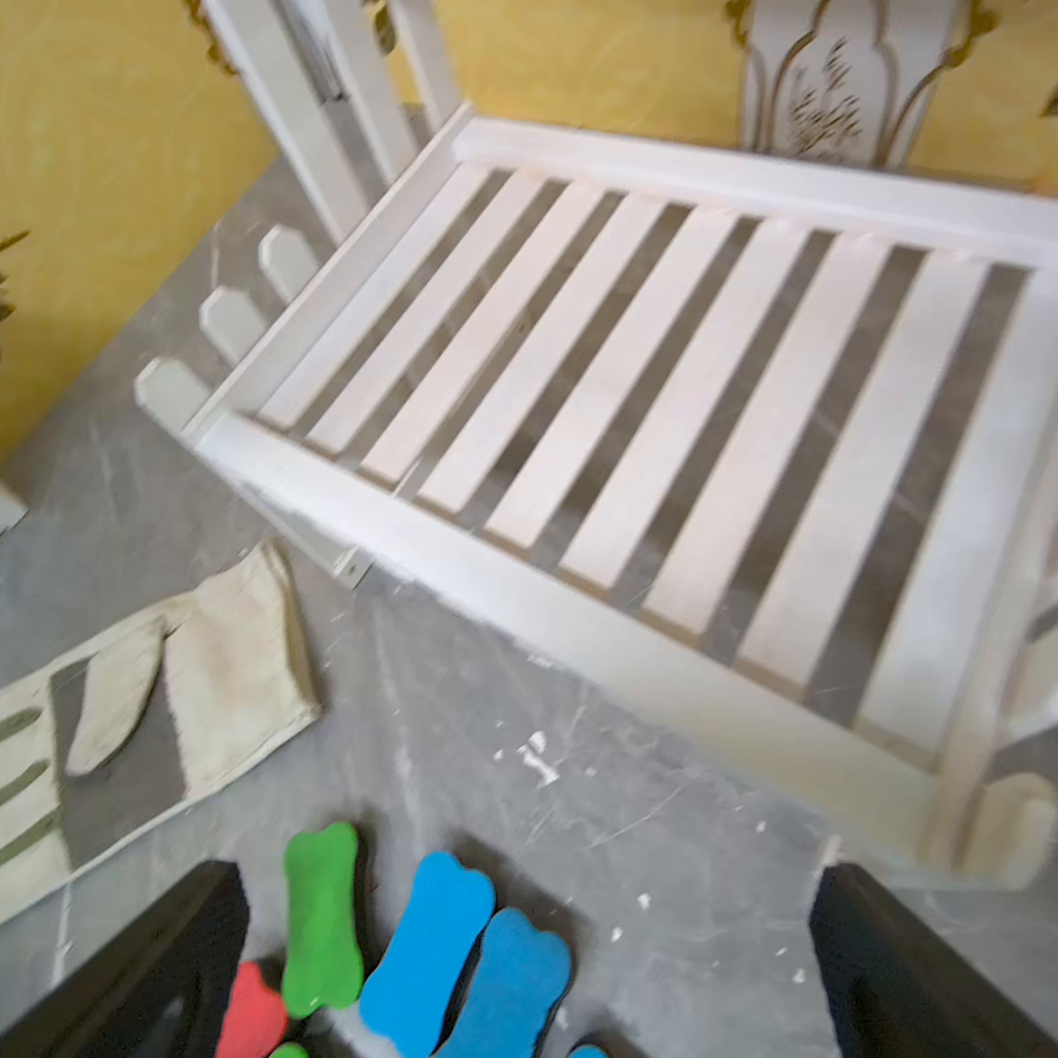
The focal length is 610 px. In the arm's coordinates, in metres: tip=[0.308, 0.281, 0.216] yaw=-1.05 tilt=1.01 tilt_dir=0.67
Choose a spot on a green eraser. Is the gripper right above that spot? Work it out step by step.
Green eraser: pixel (325, 964)
Spot straight below the gripper: (623, 922)
Gap right in the image ≈ -0.133 m
Gap up in the image ≈ -0.017 m
Image right, in the arm's axes = (cos(yaw), sin(yaw)) = (cos(-1.05), sin(-1.05)) = (0.498, -0.867)
Image up, in the arm's axes = (-sin(yaw), cos(yaw)) = (0.867, 0.498)
Move = gap right × image right + gap up × image up = -0.133 × (0.498, -0.867) + (-0.017) × (0.867, 0.498) = (-0.081, 0.107) m
New position = tip + move = (0.308, 0.281) + (-0.081, 0.107) = (0.227, 0.388) m
Length of the move = √((-0.081)² + 0.107²) = 0.134 m
Lined up (within 0.02 m)? 0.134 ≥ 0.02, so no
